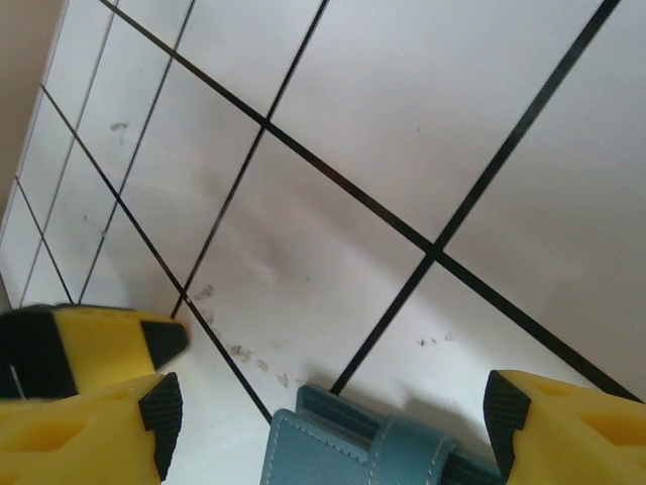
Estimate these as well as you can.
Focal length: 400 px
**Tell me the end-effector-frame translation to the strap seen at (409, 454).**
right by 2.3 cm, down by 3.5 cm and forward by 1.0 cm

